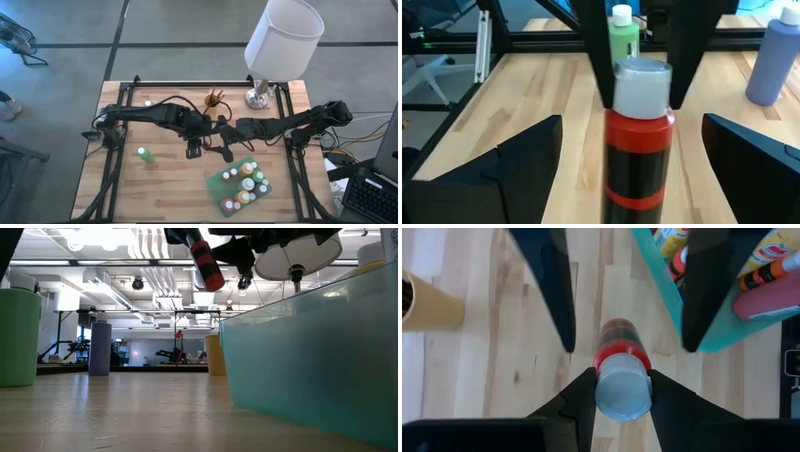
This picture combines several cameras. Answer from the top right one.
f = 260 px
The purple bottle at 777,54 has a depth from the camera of 37.0 cm.
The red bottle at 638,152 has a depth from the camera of 10.9 cm.
